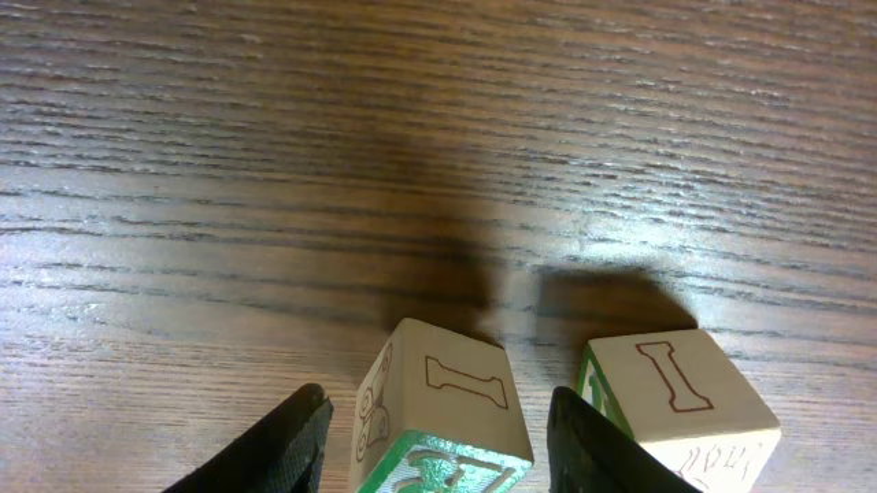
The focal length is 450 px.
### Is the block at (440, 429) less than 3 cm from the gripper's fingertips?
yes

